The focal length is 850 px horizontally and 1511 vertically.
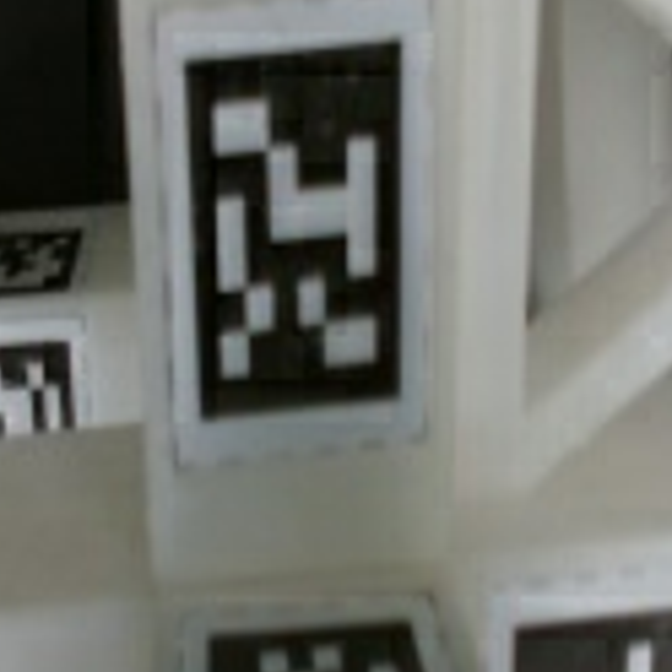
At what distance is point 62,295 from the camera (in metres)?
0.136

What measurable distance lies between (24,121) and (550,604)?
0.126 m

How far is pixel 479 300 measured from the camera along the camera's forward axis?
0.296 ft

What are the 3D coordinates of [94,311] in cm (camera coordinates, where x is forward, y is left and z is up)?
(13.6, 3.9, 0.2)

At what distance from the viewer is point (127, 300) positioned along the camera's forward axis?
13.7 cm

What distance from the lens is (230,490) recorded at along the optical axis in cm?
8.1

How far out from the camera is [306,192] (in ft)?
0.260

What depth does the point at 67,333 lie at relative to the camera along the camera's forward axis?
5.35 inches

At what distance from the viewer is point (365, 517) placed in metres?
0.084

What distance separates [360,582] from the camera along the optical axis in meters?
0.084

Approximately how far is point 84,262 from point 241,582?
0.073 metres

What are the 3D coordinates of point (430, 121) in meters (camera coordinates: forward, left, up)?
(0.080, -0.009, 0.011)

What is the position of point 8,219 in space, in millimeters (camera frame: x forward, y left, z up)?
(166, 65, 13)

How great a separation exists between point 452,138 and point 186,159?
0.024 metres

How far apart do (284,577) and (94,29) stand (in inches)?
4.37

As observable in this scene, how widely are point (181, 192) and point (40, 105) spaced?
0.108 meters

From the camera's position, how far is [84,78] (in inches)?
6.81
